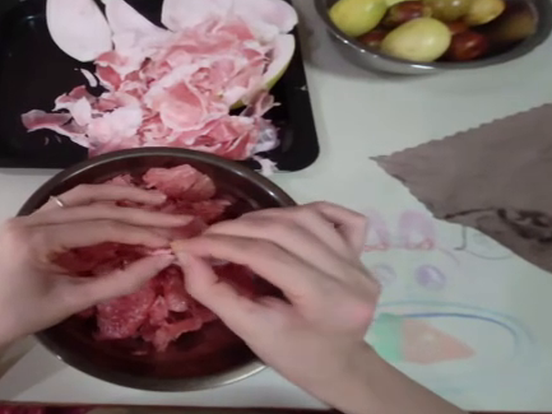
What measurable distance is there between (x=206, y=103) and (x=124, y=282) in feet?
0.747

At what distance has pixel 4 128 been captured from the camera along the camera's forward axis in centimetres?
33.2

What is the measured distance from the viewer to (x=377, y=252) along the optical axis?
409 millimetres

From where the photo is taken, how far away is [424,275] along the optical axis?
1.361 ft

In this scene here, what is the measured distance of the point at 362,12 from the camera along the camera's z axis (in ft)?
1.407

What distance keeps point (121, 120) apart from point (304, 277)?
25.3cm

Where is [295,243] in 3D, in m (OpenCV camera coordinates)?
(0.007, 0.022, 0.206)

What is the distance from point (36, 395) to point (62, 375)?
0.029m

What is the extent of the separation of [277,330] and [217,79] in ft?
0.883

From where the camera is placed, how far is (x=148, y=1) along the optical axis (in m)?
0.451

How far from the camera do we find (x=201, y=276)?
212 mm

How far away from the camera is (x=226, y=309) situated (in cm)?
21.9

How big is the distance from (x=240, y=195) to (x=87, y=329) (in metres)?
0.179

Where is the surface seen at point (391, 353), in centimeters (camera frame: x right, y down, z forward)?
(7.6, 14.6, 37.8)

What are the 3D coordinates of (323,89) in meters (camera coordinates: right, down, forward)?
(0.043, -0.157, 0.454)

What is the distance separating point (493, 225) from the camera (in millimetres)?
443

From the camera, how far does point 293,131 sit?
1.292ft
